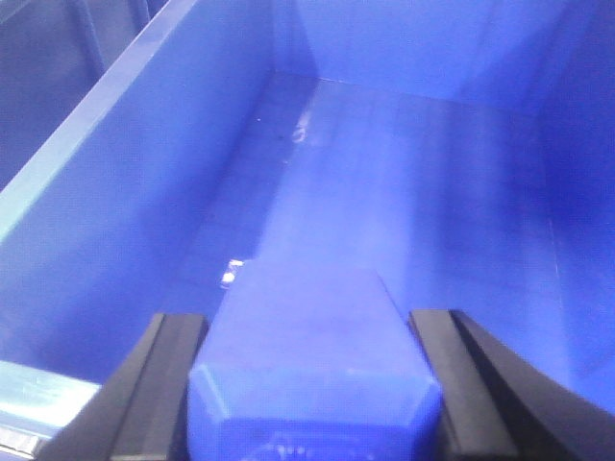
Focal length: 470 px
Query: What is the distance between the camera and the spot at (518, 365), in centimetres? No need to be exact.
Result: 9
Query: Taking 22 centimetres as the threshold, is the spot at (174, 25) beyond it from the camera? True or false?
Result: true
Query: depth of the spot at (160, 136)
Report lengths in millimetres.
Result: 320
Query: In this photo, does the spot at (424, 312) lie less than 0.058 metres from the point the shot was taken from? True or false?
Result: false
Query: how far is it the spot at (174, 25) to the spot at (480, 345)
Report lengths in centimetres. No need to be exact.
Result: 30
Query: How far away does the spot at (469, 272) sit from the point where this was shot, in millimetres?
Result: 399
